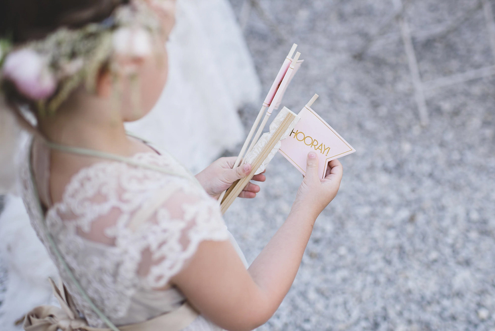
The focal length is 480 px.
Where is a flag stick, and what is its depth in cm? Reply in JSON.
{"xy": [265, 104], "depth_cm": 67.4}
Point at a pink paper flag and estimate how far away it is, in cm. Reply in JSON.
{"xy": [313, 142], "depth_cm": 70.8}
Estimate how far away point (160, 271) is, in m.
0.494
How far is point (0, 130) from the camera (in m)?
0.510
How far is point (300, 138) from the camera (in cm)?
71.0
